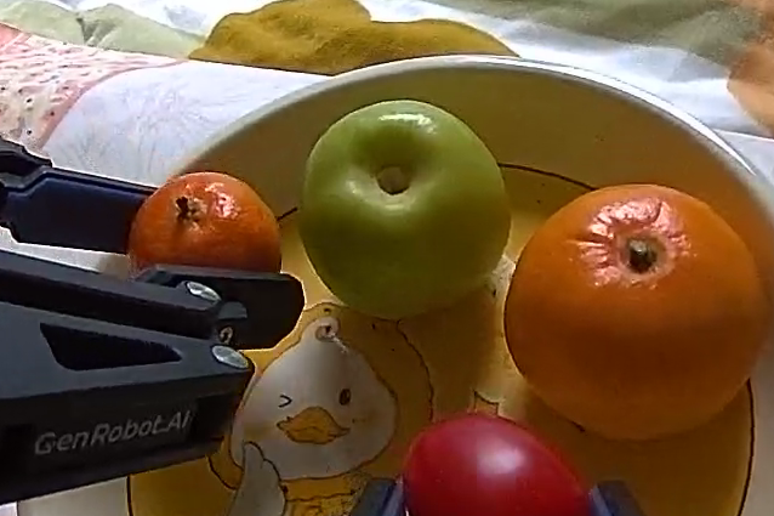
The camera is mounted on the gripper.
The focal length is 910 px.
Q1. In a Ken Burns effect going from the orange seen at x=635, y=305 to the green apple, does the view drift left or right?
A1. left

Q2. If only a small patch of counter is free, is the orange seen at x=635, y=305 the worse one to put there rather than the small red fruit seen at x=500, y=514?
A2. yes

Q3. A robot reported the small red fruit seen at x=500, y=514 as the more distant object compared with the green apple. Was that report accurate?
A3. no

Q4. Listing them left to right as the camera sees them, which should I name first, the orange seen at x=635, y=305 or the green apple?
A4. the green apple

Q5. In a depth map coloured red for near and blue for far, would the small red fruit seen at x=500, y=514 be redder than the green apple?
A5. yes

